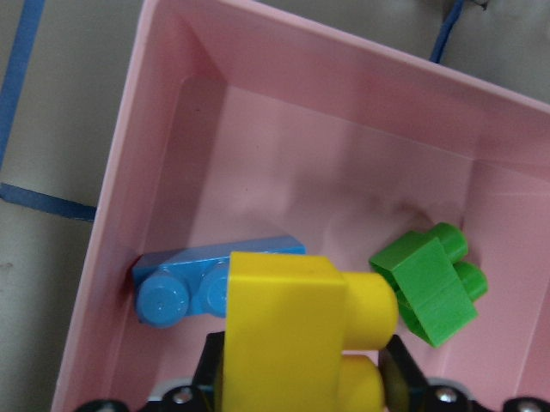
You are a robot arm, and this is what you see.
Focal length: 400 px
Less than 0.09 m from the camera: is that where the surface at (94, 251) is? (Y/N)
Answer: N
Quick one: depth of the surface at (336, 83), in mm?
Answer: 205 mm
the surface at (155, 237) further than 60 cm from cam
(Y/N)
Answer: N
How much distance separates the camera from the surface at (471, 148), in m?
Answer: 0.265 m
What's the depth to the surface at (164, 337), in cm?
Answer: 25.5 cm
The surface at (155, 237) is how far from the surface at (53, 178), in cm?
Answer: 6.9 cm
